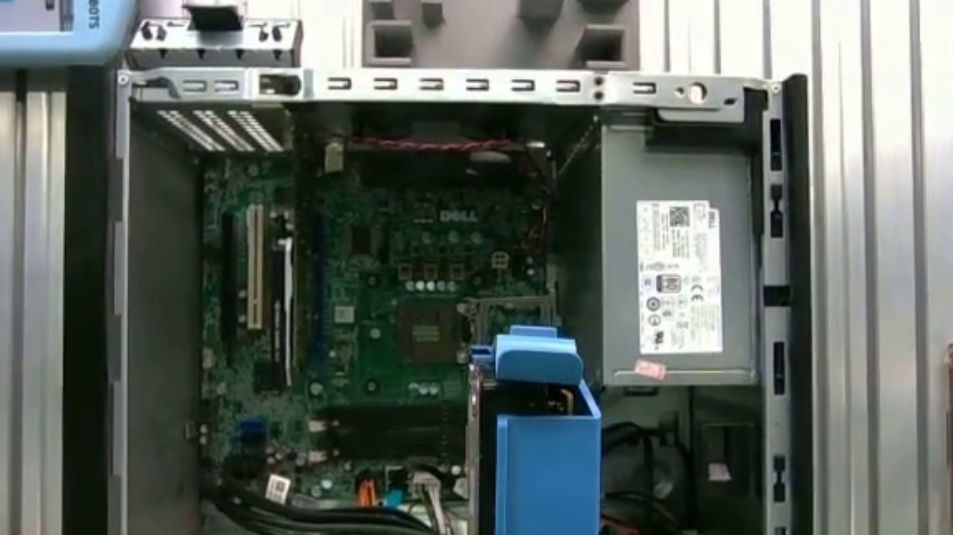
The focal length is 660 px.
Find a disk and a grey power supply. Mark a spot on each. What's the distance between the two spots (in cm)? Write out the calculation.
Disk: pixel (547, 456), depth ≈ 12.4 cm
Grey power supply: pixel (682, 272), depth ≈ 33.3 cm
Gap in the image plane ≈ 10.1 cm
Depth gap = 33.3 − 12.4 = 20.9 cm
Distance = √(gap in the image plane² + depth gap²) = √(10.1² + 20.9²) = 23.2 cm
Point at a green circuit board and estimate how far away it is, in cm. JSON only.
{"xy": [401, 292], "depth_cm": 46.7}
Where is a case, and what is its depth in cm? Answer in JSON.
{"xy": [449, 83], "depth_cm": 31.4}
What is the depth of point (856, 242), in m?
0.50
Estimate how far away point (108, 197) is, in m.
0.31
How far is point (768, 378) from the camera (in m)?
0.32
